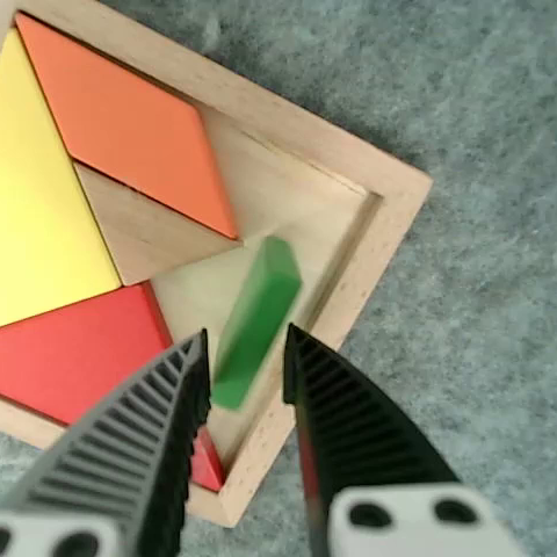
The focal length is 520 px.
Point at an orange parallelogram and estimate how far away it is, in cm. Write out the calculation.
Pixel: (128, 127)
Opposite edges: (102, 173), (151, 81)
Size in the image = √((151 - 102)² + (173 - 81)²) = 104 px
Real size ≈ 2.7 cm
Distance = focal length × real size / size in the image = 520 × 2.7 / 104 = 13.5 cm
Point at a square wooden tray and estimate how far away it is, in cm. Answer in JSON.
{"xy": [396, 192], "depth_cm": 14.0}
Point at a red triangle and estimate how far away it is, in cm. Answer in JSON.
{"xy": [57, 354], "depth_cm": 15.8}
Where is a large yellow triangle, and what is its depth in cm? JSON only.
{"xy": [7, 221], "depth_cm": 14.4}
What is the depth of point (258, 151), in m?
0.143
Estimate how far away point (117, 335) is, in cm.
15.6
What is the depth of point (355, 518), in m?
0.075
